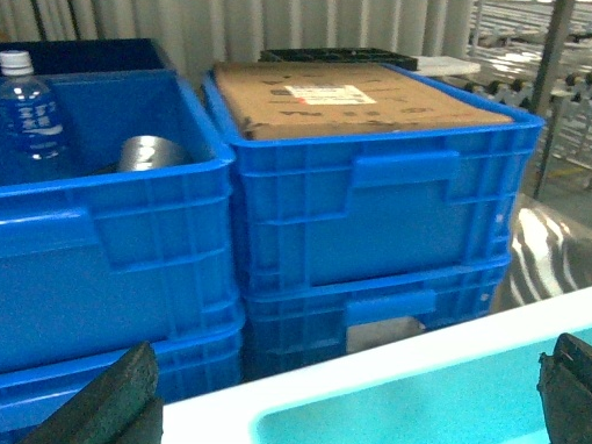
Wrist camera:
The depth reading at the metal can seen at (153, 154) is 527 millimeters.
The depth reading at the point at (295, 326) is 491 millimeters.
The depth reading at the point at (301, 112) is 530 millimeters.
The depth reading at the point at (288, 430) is 283 millimeters.
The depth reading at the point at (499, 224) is 516 millimeters.
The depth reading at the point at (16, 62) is 576 millimeters.
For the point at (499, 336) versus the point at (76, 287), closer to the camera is the point at (76, 287).
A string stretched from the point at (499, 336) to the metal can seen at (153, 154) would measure 422 millimeters.
